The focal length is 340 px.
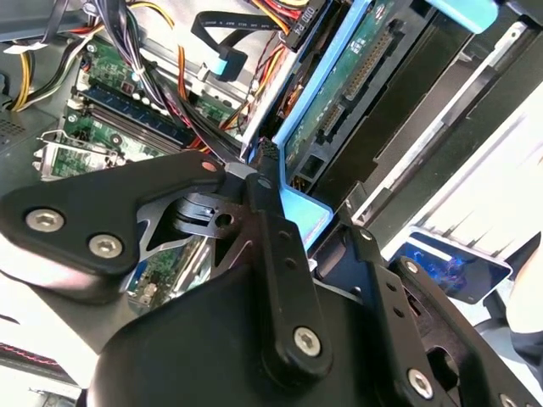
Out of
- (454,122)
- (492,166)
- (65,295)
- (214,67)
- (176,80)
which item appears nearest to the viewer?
(65,295)

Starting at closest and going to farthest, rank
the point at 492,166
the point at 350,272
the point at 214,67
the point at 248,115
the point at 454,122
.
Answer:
the point at 350,272 < the point at 214,67 < the point at 454,122 < the point at 248,115 < the point at 492,166

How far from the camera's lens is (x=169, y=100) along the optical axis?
0.262 metres

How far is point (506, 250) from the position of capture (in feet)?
1.405

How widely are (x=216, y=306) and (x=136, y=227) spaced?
0.084ft

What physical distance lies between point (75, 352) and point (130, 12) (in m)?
0.236

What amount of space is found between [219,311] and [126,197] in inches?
1.41

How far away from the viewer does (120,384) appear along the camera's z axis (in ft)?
0.161

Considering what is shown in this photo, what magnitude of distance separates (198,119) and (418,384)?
23.9cm

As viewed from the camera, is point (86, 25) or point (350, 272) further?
point (86, 25)

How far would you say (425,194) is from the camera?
0.185 metres

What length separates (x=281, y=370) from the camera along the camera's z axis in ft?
0.191

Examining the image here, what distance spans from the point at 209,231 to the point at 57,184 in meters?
0.046

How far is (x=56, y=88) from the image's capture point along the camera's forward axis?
0.306 m

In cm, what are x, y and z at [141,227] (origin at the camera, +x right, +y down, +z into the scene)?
(-3.4, 0.7, 8.8)

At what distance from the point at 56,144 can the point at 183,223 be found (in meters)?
0.281

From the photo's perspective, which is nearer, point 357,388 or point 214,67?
point 357,388

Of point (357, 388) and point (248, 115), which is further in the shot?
point (248, 115)

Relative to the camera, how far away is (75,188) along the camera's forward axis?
75mm

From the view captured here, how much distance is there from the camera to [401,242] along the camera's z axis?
408mm

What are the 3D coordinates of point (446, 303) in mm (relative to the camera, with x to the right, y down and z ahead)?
(55, 31, 104)

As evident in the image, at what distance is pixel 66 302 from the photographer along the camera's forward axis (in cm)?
6.3

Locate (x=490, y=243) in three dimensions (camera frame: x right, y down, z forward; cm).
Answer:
(28.0, 5.3, 42.2)
